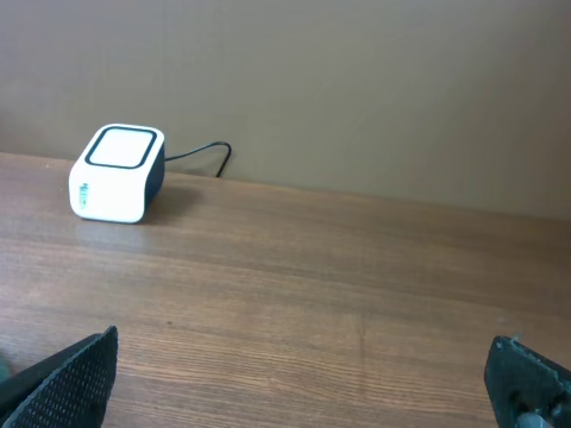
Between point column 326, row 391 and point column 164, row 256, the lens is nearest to point column 326, row 391.
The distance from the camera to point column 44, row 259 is 15.9 in.
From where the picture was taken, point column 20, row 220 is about 18.4 in away.
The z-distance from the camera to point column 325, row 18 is 20.6 in.
